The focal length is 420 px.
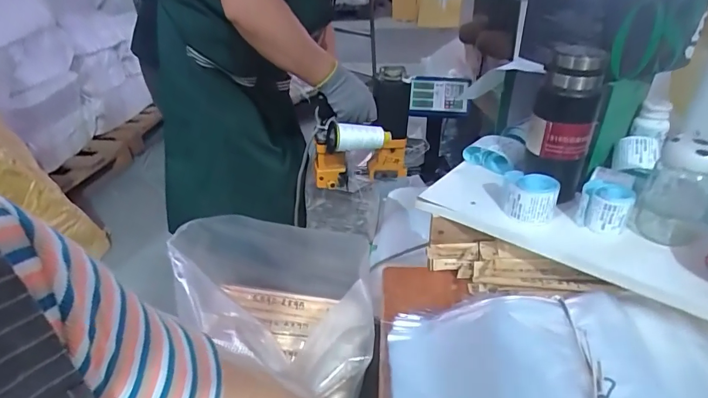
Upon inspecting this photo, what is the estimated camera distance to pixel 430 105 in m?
1.47

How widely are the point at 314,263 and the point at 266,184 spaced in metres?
0.43

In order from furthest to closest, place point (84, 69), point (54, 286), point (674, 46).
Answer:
point (84, 69) → point (674, 46) → point (54, 286)

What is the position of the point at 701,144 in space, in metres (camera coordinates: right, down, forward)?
(0.386, -0.060, 0.472)

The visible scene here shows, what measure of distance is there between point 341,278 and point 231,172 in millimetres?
478

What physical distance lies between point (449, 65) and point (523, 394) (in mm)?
1468

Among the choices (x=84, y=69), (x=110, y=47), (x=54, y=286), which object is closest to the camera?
(x=54, y=286)

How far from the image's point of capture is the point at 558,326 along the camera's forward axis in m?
0.51

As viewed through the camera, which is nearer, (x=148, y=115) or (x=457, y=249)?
(x=457, y=249)

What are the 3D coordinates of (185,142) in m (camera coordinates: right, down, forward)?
(-0.385, -0.129, 0.971)

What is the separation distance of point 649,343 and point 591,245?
12.8 cm

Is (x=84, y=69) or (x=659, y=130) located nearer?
(x=659, y=130)

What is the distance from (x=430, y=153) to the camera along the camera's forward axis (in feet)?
6.02

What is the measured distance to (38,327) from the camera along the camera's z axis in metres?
0.18

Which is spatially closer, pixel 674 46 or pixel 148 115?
pixel 674 46

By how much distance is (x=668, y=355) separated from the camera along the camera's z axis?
19.35 inches

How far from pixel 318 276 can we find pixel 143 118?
1.87 m

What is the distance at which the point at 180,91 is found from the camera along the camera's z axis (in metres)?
0.90

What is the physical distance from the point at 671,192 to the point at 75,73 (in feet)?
7.01

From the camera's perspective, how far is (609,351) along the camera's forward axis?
482 millimetres

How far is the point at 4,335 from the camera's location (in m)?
0.17

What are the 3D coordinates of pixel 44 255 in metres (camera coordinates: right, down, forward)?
(-0.147, 0.027, 0.201)

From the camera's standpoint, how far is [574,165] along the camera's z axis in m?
0.61
